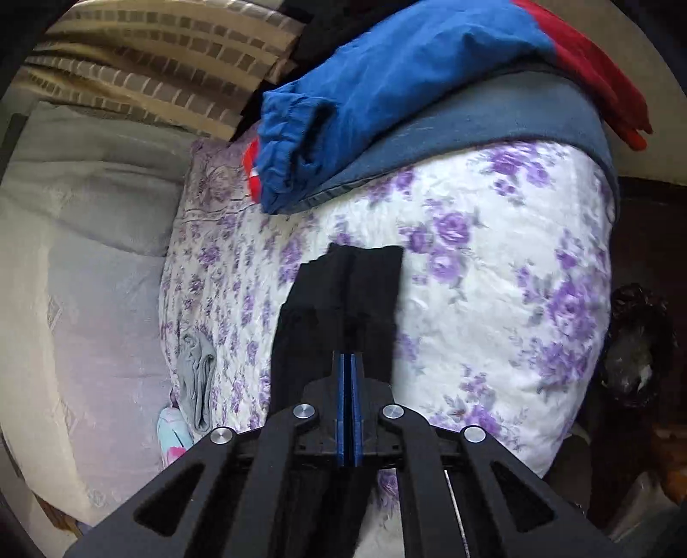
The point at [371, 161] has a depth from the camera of 185 millimetres.
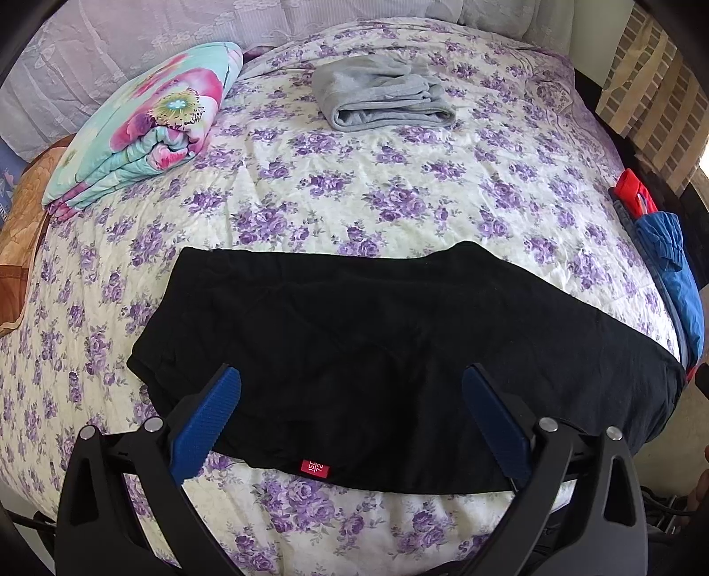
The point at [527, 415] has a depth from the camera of 68 millimetres.
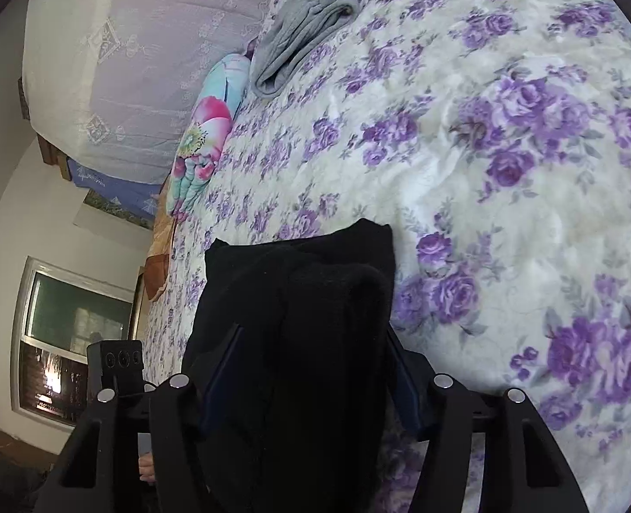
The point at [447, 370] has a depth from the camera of 84 millimetres.
